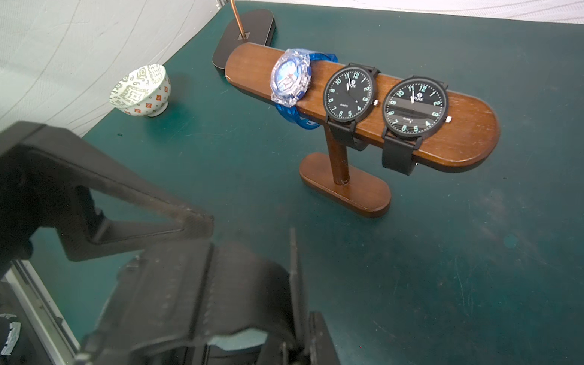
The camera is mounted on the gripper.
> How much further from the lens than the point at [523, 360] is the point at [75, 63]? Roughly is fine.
The front-to-back separation from the point at [523, 360] back to the point at [75, 63] is 33 centimetres.
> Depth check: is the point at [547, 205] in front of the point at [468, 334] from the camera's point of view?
no
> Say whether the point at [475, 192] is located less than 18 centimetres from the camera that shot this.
no
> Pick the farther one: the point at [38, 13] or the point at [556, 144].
Comparing how far the point at [38, 13] and the point at [556, 144] are from the camera, the farther is the point at [38, 13].
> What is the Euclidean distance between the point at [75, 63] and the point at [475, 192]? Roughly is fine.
A straight line from the point at [75, 63] to the point at [475, 192] would be 75 centimetres long.
